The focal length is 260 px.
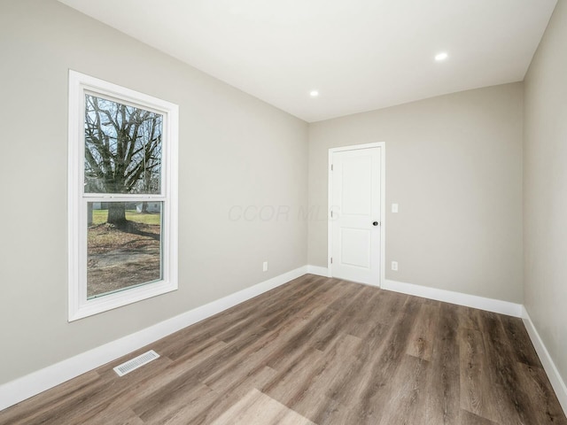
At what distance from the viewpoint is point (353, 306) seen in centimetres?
319

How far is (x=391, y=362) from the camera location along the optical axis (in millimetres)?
2092

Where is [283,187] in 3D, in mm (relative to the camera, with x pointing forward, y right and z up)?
(3986, -7, 384)

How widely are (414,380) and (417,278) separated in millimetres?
1893

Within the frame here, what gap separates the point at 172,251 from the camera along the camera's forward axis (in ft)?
8.28

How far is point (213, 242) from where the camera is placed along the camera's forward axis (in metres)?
2.93

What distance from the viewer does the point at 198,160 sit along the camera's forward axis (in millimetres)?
2736

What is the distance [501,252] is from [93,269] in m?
4.11

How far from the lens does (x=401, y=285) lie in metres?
3.65

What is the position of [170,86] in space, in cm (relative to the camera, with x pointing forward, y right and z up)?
(247, -106, 119)

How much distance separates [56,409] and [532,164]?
4122 mm

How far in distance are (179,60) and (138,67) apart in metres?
0.44

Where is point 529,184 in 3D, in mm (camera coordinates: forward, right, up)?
(2551, 2391, 271)

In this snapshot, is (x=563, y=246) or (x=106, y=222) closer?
(x=563, y=246)

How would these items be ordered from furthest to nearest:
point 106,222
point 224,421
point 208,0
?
point 106,222, point 208,0, point 224,421

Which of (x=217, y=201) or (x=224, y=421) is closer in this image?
(x=224, y=421)

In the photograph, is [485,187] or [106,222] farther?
[485,187]

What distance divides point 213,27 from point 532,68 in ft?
9.56

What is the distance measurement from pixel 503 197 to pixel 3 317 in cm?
450

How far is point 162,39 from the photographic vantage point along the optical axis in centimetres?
222

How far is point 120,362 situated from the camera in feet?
6.81

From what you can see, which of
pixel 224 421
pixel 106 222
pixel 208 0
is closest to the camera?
pixel 224 421

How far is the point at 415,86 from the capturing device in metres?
3.05
